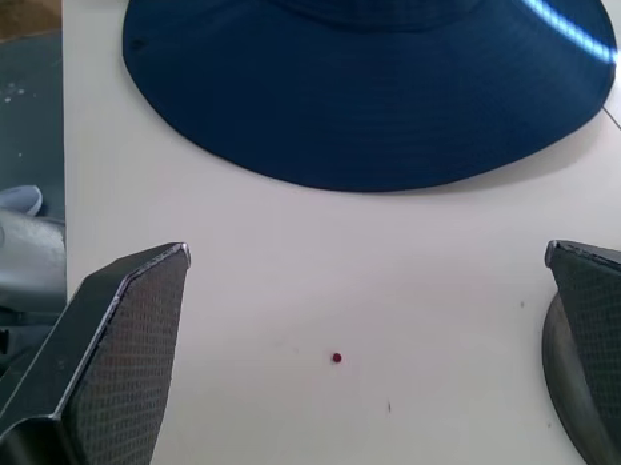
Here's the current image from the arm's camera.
> Quick check: how far is the spot at (120, 69) from the spot at (97, 385) in inches? Number only.
13.5
> Quick check: how far is the spot at (383, 405) from the spot at (93, 356) in inches? Number only.
7.9
> Quick check: how far is the spot at (503, 183) from the spot at (155, 295) in inches? Number only.
10.2
> Depth to the spot at (155, 295), please. (in inches) Number only.
3.2
> Under 3 inches from the camera, the spot at (93, 356)?
yep
> Note to self: check how much farther the spot at (332, 359) is from the camera than the spot at (97, 385). (in inches) Number only.
7.5
